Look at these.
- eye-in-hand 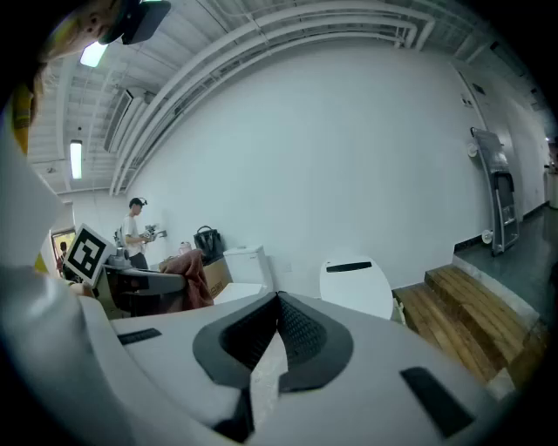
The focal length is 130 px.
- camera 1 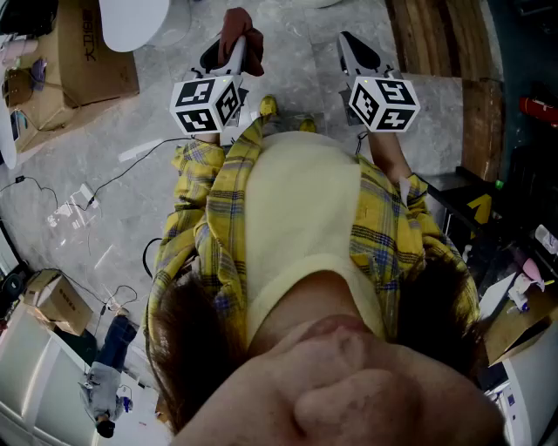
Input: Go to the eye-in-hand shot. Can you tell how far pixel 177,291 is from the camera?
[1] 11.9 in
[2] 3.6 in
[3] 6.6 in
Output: 3
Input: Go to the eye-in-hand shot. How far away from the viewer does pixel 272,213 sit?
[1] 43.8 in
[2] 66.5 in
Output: 1
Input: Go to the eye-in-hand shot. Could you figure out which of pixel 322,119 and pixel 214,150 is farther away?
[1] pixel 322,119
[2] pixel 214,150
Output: 2
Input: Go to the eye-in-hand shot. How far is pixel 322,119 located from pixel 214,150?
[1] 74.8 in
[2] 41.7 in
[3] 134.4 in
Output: 2
